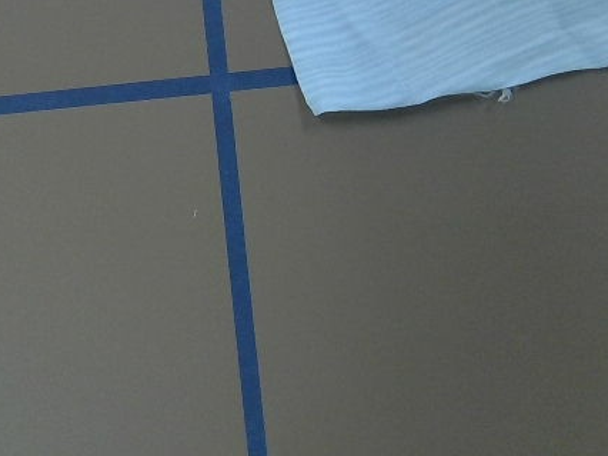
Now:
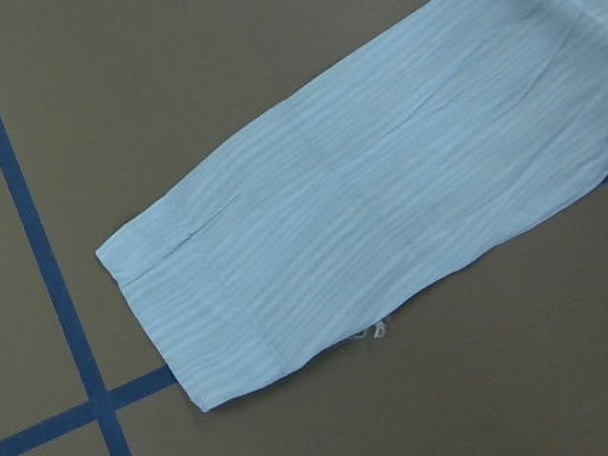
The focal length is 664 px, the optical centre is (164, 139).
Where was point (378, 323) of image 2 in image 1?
[506, 90]
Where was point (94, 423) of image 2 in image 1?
[208, 96]
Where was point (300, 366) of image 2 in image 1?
[420, 102]
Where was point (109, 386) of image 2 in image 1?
[231, 68]
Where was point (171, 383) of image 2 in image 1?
[291, 84]
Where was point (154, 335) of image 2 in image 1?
[289, 35]
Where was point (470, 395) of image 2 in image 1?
[566, 180]
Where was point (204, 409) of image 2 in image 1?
[316, 112]
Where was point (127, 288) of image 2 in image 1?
out of view
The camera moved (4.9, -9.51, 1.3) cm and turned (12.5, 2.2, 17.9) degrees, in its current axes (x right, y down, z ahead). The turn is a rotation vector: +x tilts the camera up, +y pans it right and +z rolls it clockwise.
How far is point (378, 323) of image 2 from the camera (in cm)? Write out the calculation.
Same point in image 1: (506, 90)
Lens distortion: small
Without the rotation = (506, 90) rotated by (-12.5, -2.2, -17.9) degrees = (463, 136)
Parallax in y = 136 - 323 = -187 px
Pixels from centre = 136 - 139 = -3 px
Depth = (focal length × move down - pixels from centre × move ahead) / parallax = (664 × (-9.51) - (-3) × 1.3) / (-187) = (-6314.64 - (-3.9)) / (-187) = -6310.74 / (-187) = 33.7 cm
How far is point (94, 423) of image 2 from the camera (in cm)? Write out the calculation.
Same point in image 1: (208, 96)
Lens distortion: small
Without the rotation = (208, 96) rotated by (-12.5, -2.2, -17.9) degrees = (190, 232)
Parallax in y = 232 - 423 = -191 px
Pixels from centre = 232 - 139 = 93 px
Depth = (focal length × move down - pixels from centre × move ahead) / parallax = (664 × (-9.51) - 93 × 1.3) / (-191) = (-6314.64 - 120.9) / (-191) = -6435.54 / (-191) = 33.7 cm
